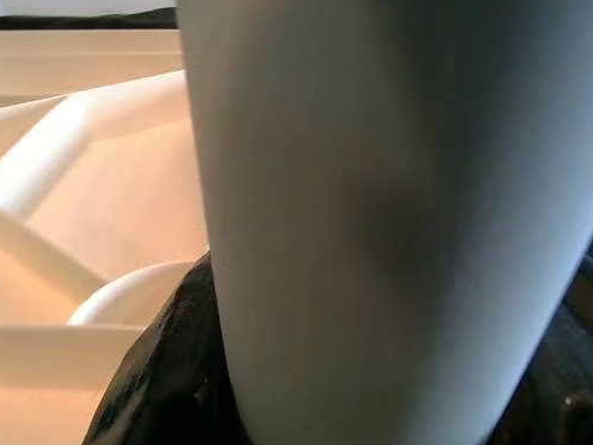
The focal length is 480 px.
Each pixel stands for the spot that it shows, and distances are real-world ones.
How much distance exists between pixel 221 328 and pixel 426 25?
0.044 m

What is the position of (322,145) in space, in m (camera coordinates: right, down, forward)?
(0.003, -0.008, 0.048)

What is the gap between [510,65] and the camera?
0.041 m

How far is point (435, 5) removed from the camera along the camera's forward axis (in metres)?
0.039

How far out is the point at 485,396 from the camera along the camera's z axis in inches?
2.18

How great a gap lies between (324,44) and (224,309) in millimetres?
34

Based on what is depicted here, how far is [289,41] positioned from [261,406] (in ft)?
0.141

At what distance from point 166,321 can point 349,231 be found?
0.030m

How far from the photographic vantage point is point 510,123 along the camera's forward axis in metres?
0.044

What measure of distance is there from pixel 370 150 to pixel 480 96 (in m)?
0.011

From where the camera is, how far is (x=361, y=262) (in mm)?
54

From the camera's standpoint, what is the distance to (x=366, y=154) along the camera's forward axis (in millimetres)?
47

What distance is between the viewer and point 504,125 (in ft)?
0.145

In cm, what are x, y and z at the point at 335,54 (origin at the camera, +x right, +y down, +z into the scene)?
(0.4, -1.6, 4.3)

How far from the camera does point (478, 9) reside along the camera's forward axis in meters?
0.039

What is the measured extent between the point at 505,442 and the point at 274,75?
0.052 meters

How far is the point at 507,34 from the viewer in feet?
0.131

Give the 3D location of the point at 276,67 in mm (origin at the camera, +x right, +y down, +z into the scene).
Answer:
(-2, -15, 47)
